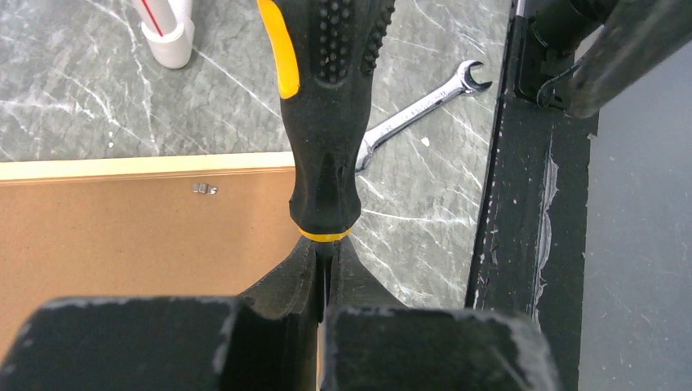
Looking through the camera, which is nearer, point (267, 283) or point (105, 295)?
point (267, 283)

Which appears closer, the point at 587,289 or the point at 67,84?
the point at 67,84

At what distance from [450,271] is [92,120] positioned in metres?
0.367

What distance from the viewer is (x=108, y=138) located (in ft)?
1.048

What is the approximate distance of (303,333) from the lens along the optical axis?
0.202 ft

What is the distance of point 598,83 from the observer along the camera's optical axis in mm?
67

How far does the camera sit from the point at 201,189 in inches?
12.32

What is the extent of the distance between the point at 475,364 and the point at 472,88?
413mm

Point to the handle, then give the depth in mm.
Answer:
[330,122], 78 mm

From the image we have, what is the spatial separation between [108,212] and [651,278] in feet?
1.808

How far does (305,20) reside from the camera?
0.210ft

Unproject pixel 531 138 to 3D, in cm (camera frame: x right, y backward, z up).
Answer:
(21.3, -40.0, 6.7)

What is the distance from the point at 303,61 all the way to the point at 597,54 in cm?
5.6

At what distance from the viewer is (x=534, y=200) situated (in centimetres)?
38.1

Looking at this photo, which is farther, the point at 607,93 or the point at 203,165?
the point at 203,165

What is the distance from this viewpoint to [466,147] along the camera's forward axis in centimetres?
38.5

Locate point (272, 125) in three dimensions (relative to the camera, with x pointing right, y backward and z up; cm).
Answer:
(-7.2, -35.2, 7.3)

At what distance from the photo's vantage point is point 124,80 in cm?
33.5
